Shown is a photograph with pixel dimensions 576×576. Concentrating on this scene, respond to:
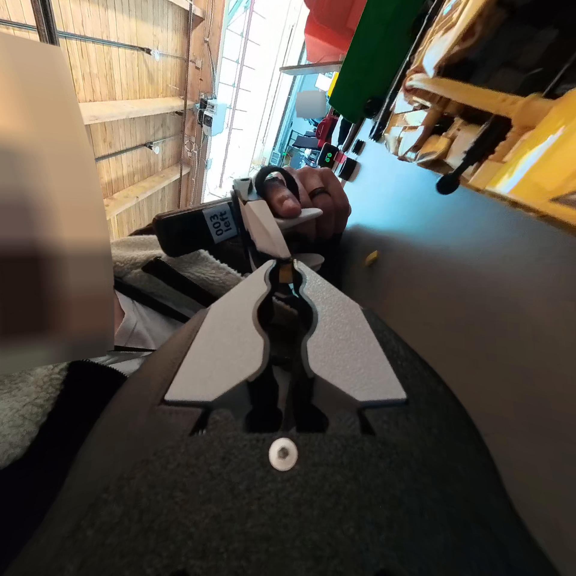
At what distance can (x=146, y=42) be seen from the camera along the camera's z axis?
11.079 ft

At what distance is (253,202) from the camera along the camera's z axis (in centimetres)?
17.4

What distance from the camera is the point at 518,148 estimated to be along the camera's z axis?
66mm

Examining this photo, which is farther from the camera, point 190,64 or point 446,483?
point 190,64

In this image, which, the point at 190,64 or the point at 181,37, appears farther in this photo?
the point at 190,64

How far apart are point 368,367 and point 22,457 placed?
34.8 centimetres

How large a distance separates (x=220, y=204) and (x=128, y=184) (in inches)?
197.82

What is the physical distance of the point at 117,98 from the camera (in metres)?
3.289

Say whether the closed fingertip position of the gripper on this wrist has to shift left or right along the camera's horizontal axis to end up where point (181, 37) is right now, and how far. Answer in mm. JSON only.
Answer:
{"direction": "left", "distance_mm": 1755}

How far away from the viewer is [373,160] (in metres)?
0.394

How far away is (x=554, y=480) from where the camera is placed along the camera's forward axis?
6.9cm

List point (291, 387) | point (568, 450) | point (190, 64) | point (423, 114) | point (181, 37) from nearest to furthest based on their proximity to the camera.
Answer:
1. point (568, 450)
2. point (423, 114)
3. point (291, 387)
4. point (181, 37)
5. point (190, 64)

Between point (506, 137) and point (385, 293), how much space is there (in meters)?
0.131

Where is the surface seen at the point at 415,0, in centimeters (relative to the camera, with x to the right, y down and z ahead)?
(20.9, -47.1, 39.6)

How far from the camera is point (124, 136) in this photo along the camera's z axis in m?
3.678

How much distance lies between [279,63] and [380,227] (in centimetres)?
645.8

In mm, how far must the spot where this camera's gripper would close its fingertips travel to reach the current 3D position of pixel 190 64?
6030

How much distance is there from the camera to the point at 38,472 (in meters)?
0.228

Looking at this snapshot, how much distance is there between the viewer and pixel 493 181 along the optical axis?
68mm

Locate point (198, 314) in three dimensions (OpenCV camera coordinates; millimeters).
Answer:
(-35, 10, 93)

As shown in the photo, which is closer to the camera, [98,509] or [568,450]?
[98,509]

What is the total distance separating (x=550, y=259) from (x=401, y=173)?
7.95 inches

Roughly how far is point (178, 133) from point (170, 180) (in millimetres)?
1084

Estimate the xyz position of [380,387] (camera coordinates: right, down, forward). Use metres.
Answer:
(0.025, 0.027, 0.067)

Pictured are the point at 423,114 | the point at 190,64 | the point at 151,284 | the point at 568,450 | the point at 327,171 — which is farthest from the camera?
the point at 190,64

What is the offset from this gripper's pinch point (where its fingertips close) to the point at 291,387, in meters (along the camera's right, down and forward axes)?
(0.005, 0.128, 0.121)

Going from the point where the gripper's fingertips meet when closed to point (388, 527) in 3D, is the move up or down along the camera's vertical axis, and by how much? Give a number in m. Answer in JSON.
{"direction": "down", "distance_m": 0.055}
